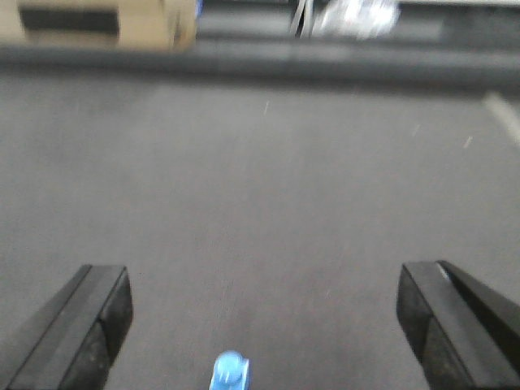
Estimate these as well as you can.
Does the block @ (229,373) lie closer than 59 centimeters to the tips of the claw? Return JSON. Answer: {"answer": true}
